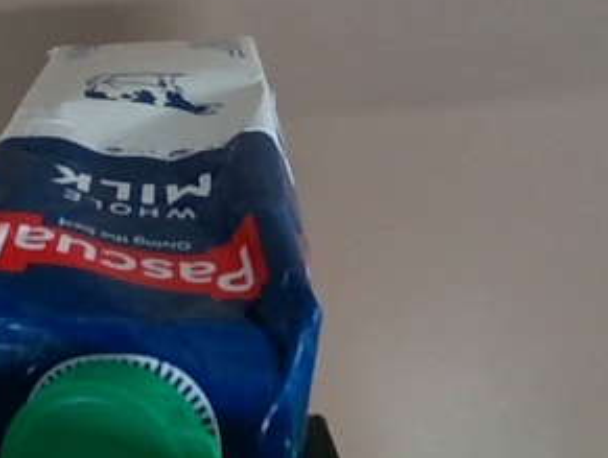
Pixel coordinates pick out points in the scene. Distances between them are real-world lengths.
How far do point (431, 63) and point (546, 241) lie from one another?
13.8 cm

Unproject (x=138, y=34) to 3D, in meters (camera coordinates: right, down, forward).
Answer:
(-0.082, -0.097, 0.389)

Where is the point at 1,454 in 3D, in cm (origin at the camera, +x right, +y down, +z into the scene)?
(-4.8, 3.6, 12.6)

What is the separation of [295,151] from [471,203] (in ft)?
0.348

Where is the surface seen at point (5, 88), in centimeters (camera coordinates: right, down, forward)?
(-15.3, -7.2, 39.5)

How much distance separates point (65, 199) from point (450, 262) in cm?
36.1

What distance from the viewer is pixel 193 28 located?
392 millimetres

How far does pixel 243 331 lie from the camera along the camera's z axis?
5.02 inches

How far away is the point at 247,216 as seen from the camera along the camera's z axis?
6.43 inches

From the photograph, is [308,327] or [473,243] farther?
[473,243]

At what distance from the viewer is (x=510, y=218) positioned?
48.1cm

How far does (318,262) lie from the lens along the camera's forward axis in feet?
1.580

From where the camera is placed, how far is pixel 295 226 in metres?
0.168

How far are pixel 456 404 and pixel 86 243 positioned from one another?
452 millimetres

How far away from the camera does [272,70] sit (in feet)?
1.346

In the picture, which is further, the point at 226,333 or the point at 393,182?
the point at 393,182

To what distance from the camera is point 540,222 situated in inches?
19.12

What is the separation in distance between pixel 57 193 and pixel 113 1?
9.68 inches

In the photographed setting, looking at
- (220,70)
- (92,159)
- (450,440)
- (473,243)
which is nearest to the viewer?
(92,159)

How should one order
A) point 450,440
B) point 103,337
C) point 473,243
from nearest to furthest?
point 103,337, point 473,243, point 450,440

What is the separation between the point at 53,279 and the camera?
13.0cm

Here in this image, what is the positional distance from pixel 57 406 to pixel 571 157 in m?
0.396
